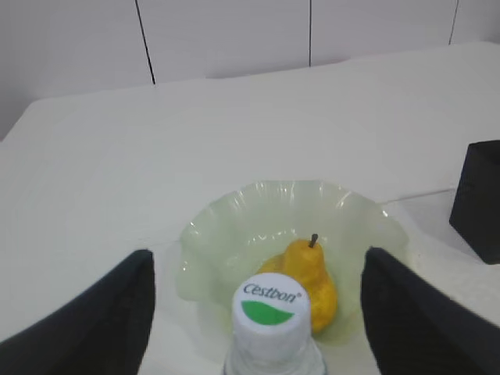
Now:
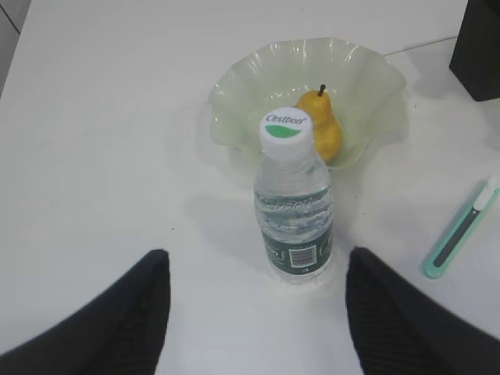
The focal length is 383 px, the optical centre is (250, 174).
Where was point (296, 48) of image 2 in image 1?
[284, 189]
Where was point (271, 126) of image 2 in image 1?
[249, 304]
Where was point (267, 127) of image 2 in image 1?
[244, 304]
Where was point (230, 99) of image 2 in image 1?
[206, 240]
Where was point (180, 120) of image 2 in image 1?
hidden
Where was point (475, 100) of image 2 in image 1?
[484, 262]
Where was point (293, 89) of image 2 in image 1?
[279, 233]
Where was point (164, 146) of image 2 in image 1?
hidden
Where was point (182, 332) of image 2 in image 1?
out of view
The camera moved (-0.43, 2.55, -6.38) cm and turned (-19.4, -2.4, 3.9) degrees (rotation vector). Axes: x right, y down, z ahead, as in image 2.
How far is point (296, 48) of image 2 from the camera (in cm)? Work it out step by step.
Match in image 1: (284, 189)
Lens distortion: small
Without the rotation = (284, 189) rotated by (19.4, 2.4, -3.9) degrees = (299, 52)
Shift in y = 52 − 48 = 4 px, too small to triangulate
Depth by eye ≈ 48.9 cm
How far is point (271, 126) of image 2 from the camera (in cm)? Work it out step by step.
Match in image 1: (249, 304)
Lens distortion: small
Without the rotation = (249, 304) rotated by (19.4, 2.4, -3.9) degrees = (269, 169)
Shift in y = 169 − 126 = 43 px
Pixels from centre = 169 − 174 = -5 px
Depth = (focal length × move down − pixels from centre × move ahead) / shift = (383 × 2.55 − (-5) × (-6.38)) / 43 = (976.65 − 31.9) / 43 = 944.75 / 43 = 22.0 cm
